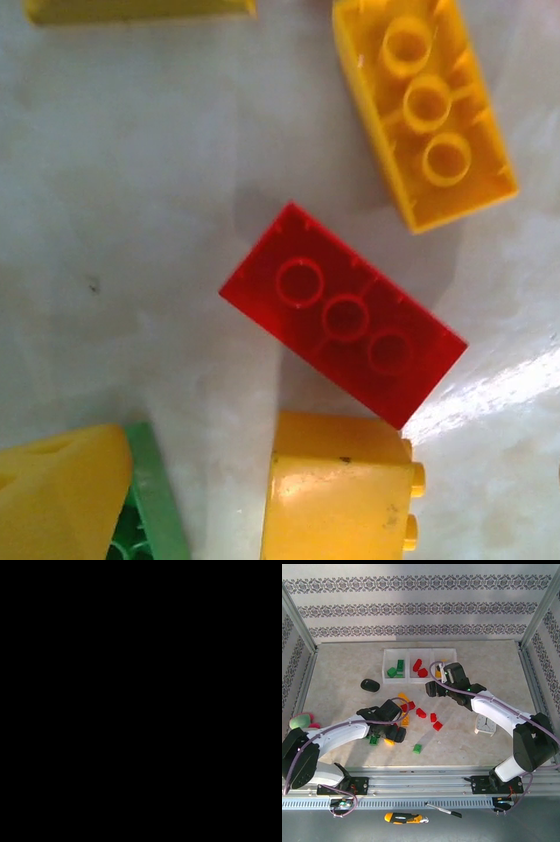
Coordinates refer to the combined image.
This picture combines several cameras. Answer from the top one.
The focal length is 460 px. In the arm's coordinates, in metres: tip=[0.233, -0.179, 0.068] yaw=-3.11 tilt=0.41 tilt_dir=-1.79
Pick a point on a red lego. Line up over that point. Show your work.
Red lego: at (343, 316)
Going straight down, the gripper lands at: (325, 378)
Error right in the image ≈ 0.003 m
Error up in the image ≈ 0.023 m
Image right, in the arm's axes = (cos(yaw), sin(yaw)) = (cos(-3.11), sin(-3.11)) = (-1.000, -0.032)
Image up, in the arm's axes = (-sin(yaw), cos(yaw)) = (0.032, -1.000)
Move = error right × image right + error up × image up = 0.003 × (-1.000, -0.032) + 0.023 × (0.032, -1.000) = (-0.002, -0.023) m
New position = tip + move = (0.233, -0.179) + (-0.002, -0.023) = (0.231, -0.202) m
Distance to move = √((-0.002)² + (-0.023)²) = 0.023 m
Lined up before moving (within 0.02 m)? 0.023 ≥ 0.02, so no
